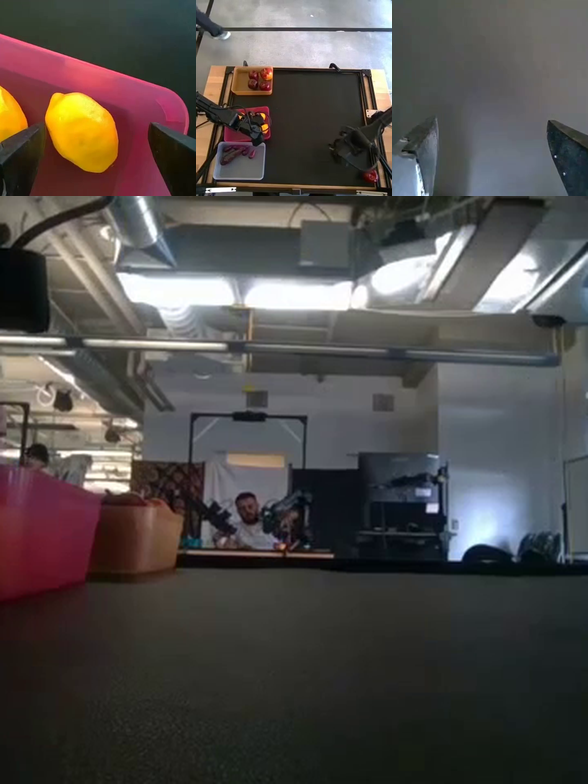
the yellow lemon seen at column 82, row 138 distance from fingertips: 1.6 cm
